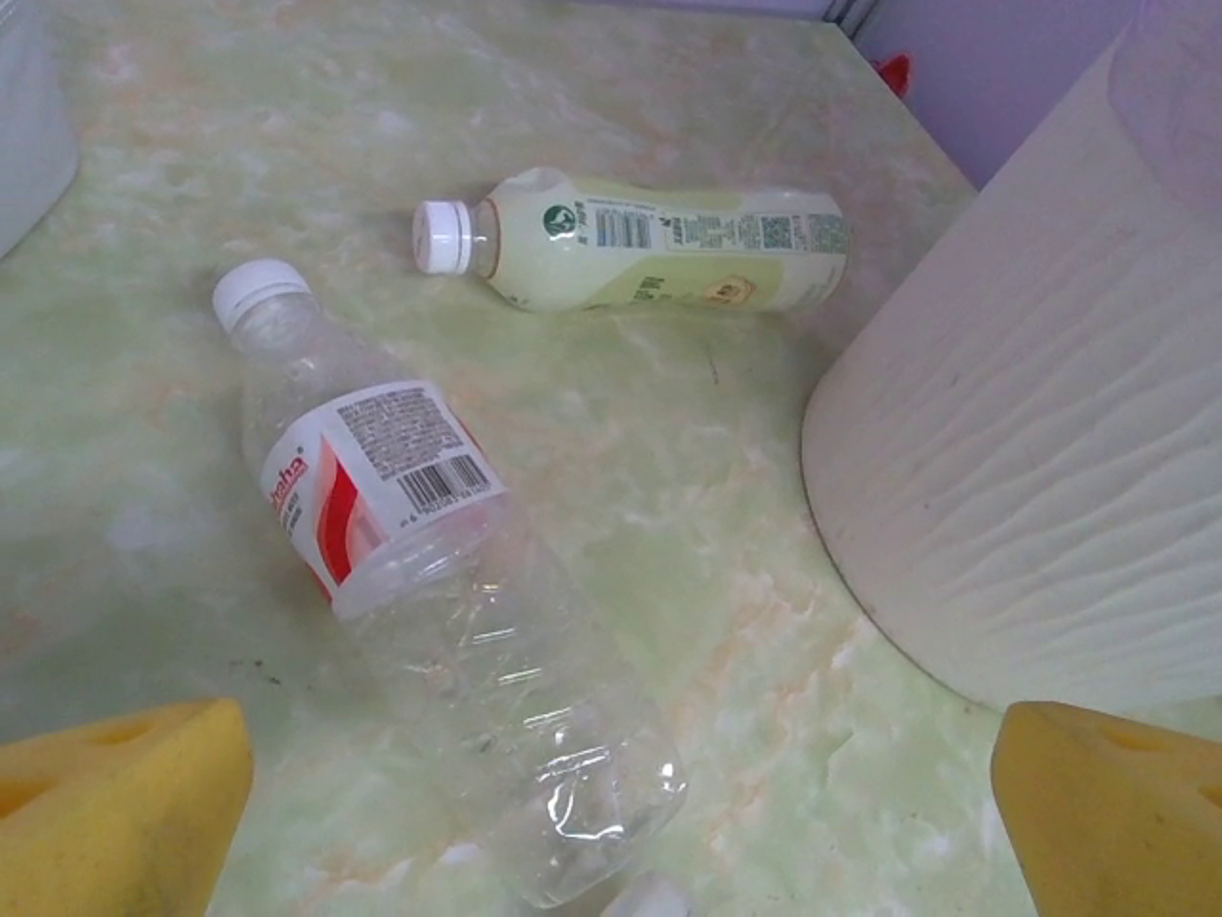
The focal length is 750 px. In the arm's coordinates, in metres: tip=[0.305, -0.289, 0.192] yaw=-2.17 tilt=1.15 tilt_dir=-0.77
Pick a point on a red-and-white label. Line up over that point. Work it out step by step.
Red-and-white label: pixel (371, 467)
Spot straight below the gripper: (408, 853)
Error right in the image ≈ -0.037 m
Error up in the image ≈ 0.093 m
Image right, in the arm's axes = (cos(yaw), sin(yaw)) = (cos(-2.17), sin(-2.17)) = (-0.564, -0.826)
Image up, in the arm's axes = (-sin(yaw), cos(yaw)) = (0.826, -0.564)
Move = error right · image right + error up · image up = -0.037 · (-0.564, -0.826) + 0.093 · (0.826, -0.564) = (0.098, -0.022) m
Goal = tip + move = (0.305, -0.289) + (0.098, -0.022) = (0.403, -0.311) m
Distance to move = √(0.098² + (-0.022)²) = 0.100 m
Lined up before the move (within 0.02 m)? 0.100 ≥ 0.02, so no
